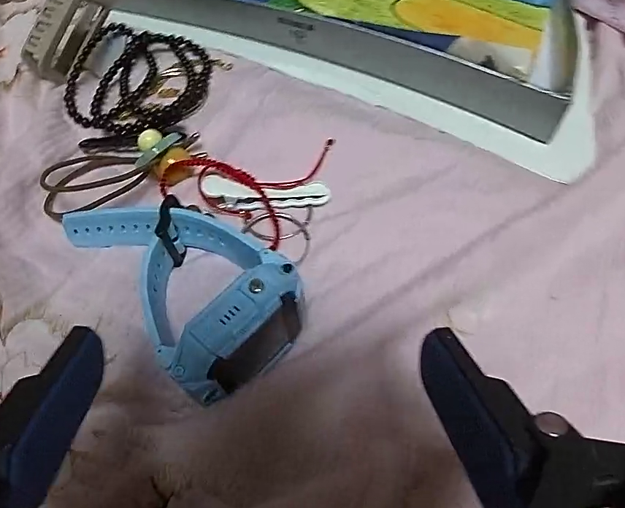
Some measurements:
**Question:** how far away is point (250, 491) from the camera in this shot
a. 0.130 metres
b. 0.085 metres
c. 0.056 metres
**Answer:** a

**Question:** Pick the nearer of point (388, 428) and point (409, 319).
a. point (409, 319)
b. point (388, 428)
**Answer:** b

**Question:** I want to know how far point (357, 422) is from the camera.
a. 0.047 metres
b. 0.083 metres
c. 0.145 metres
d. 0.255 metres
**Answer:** c

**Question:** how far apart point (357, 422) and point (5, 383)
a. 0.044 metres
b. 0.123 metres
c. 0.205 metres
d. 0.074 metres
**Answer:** b

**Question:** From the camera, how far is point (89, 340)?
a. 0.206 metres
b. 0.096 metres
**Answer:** b

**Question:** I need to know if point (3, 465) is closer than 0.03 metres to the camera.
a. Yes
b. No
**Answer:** b

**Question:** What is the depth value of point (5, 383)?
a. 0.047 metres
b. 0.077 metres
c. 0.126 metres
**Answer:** c

